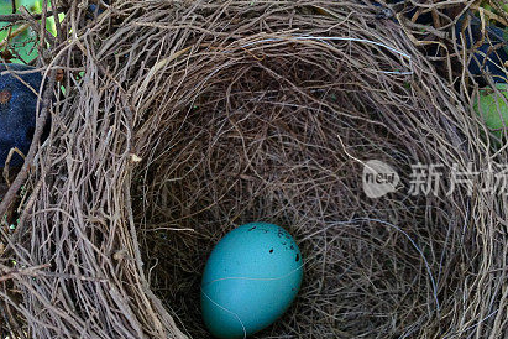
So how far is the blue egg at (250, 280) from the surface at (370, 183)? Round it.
3 centimetres
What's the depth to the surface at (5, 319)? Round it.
15 centimetres
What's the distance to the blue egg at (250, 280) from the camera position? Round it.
18 centimetres
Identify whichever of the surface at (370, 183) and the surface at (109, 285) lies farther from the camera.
the surface at (370, 183)
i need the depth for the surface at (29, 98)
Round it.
15 centimetres
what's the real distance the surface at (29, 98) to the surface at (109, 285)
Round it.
3 centimetres
